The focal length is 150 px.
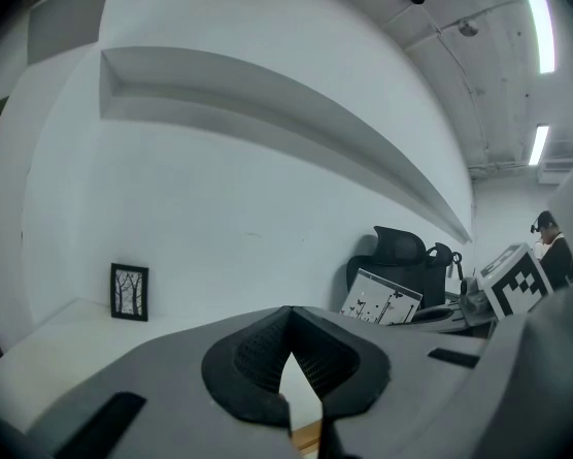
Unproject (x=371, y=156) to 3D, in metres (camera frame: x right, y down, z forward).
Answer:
(0.422, -0.366, 0.675)

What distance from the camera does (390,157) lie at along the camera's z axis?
0.635 m

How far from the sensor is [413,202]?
0.940 meters

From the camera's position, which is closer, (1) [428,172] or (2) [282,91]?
(2) [282,91]

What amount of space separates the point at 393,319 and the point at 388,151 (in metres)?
0.719

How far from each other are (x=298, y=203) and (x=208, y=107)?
445 millimetres

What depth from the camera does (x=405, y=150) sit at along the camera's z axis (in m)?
0.581

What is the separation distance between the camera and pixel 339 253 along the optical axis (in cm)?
63.2

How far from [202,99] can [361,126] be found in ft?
1.839

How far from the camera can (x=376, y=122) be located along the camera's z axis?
48.3cm

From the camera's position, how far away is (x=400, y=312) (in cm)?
15.5

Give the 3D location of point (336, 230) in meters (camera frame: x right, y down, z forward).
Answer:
(0.205, 0.004, 0.620)

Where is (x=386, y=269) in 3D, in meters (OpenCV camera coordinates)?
(0.469, 0.189, 0.639)

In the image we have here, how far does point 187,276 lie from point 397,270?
87.0 centimetres

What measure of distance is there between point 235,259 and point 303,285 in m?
0.269

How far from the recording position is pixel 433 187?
31.00 inches

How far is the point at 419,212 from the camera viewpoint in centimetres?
99.8

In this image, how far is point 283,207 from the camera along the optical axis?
52.1 centimetres

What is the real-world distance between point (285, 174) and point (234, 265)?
1.129ft

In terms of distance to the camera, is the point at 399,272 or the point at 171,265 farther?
the point at 399,272

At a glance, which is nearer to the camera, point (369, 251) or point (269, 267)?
point (269, 267)
